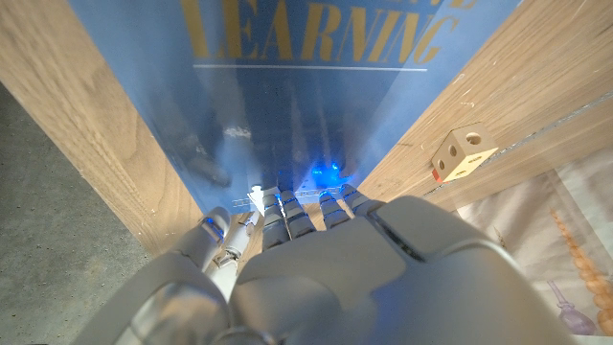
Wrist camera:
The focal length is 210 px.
The surface at 117,194 appears at a camera distance of 0.30 metres.
The Euclidean distance from the surface at 58,115 to the surface at 57,90 measures 0.03 metres.
From the viewpoint of this photo, the surface at 65,93 is 0.17 metres away.
The depth of the surface at 57,90 is 0.17 metres.
In this photo, of the surface at 500,35 and the surface at 473,79, the one closer to the camera is the surface at 500,35.
